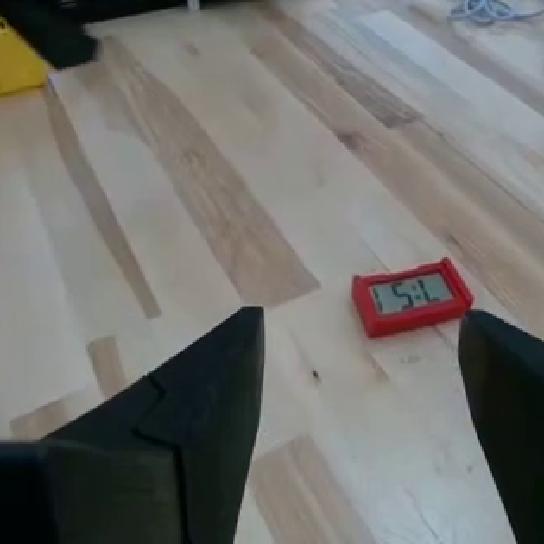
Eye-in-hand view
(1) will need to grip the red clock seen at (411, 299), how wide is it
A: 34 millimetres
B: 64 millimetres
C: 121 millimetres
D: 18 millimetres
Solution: A
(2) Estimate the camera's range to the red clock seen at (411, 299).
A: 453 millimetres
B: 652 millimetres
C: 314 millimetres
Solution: C
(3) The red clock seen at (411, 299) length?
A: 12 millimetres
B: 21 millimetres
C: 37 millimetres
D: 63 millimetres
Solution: D
